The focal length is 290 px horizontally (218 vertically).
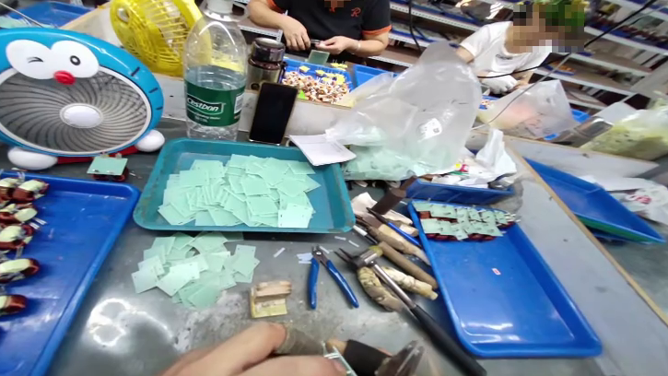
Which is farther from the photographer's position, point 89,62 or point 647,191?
point 647,191

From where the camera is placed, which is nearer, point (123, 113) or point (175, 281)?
point (175, 281)

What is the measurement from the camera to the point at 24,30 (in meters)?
0.28

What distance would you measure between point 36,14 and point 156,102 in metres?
0.77

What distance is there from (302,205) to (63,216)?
1.175ft

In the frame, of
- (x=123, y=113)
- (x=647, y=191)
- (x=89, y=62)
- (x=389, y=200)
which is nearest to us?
(x=89, y=62)

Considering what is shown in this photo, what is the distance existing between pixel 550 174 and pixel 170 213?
3.173 feet

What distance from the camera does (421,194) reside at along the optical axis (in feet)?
2.12

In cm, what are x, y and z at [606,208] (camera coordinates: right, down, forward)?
(71.8, 7.1, 89.3)

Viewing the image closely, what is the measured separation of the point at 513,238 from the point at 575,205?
0.36 m

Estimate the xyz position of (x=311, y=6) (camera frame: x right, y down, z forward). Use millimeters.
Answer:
(-88, -887, 1048)

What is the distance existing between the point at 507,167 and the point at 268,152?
0.52m

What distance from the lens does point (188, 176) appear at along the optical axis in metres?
0.48

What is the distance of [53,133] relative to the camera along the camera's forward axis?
35.7 cm

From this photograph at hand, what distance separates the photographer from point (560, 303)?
58.6 centimetres

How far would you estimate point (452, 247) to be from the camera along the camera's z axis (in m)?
0.59

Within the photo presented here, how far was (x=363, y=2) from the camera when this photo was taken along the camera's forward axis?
1.05 metres

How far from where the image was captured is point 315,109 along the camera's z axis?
24.80 inches

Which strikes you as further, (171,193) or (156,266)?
(171,193)

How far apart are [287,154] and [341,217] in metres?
0.21

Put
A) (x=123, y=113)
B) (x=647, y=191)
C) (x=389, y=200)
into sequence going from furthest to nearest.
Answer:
(x=647, y=191), (x=389, y=200), (x=123, y=113)

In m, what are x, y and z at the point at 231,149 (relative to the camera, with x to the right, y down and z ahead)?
(-0.205, -0.102, 0.550)

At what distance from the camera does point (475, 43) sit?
4.236ft
